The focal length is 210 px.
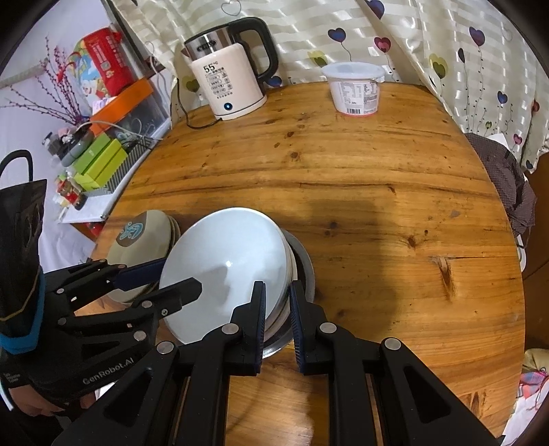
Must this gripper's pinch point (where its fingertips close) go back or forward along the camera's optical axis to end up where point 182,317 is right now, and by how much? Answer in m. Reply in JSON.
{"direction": "forward", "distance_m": 0.020}

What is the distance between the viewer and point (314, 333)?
0.08m

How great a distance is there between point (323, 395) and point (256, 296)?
125mm

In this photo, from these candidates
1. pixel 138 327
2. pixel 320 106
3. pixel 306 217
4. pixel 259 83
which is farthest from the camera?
pixel 259 83

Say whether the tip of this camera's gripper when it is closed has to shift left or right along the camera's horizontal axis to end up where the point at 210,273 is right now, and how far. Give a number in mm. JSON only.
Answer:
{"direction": "left", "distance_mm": 58}

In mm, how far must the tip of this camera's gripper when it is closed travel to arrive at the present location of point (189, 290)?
65

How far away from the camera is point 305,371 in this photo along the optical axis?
6.7 cm

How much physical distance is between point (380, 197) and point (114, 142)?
0.71 metres

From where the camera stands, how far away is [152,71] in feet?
1.67

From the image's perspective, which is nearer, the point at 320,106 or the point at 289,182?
the point at 289,182

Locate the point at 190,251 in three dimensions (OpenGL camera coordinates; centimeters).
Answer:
(-7.4, -1.6, -17.6)

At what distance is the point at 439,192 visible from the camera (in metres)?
0.20

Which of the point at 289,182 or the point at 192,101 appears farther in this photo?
the point at 192,101

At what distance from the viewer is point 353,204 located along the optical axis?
0.761ft

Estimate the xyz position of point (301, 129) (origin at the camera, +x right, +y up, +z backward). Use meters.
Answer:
(0.048, 0.185, -0.344)

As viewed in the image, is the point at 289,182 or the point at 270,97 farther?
the point at 270,97

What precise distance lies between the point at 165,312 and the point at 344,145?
0.31m

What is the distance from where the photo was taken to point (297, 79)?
0.48 metres

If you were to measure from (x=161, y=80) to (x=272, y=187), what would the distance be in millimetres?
699

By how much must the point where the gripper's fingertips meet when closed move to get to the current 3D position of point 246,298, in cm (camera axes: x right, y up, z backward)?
(-2.4, -1.8, -3.7)

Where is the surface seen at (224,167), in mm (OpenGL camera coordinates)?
(-84, 111, -341)

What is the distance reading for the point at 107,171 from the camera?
47.9 cm

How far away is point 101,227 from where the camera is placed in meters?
0.85

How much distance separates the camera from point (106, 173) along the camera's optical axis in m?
0.48

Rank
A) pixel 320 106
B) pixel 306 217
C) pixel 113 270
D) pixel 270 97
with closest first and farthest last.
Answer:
pixel 113 270, pixel 306 217, pixel 320 106, pixel 270 97

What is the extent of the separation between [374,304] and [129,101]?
0.82 m

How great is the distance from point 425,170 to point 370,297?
19.5 centimetres
